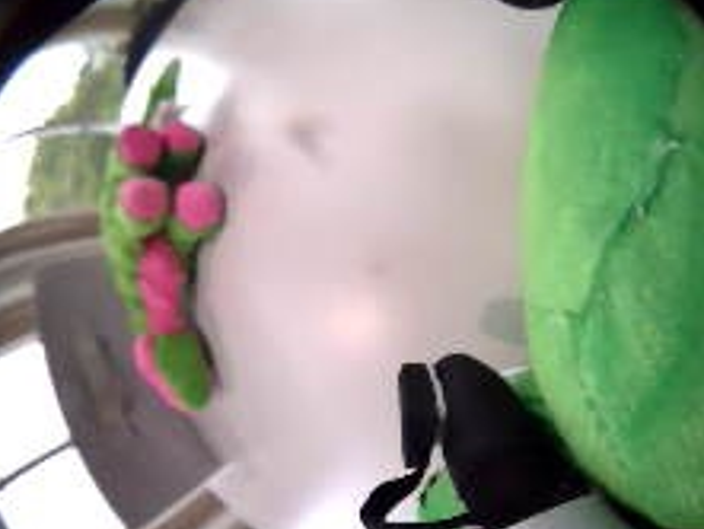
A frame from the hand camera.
From the lens, the point at (x=183, y=342) is about 0.15 meters away.
Measured from the camera, the closer of the point at (x=186, y=218) and the point at (x=186, y=256) is the point at (x=186, y=218).
The range from the camera to the point at (x=192, y=215) is 0.13 meters.
The point at (x=195, y=250) and the point at (x=186, y=199) differ in depth, and the closer of them is the point at (x=186, y=199).
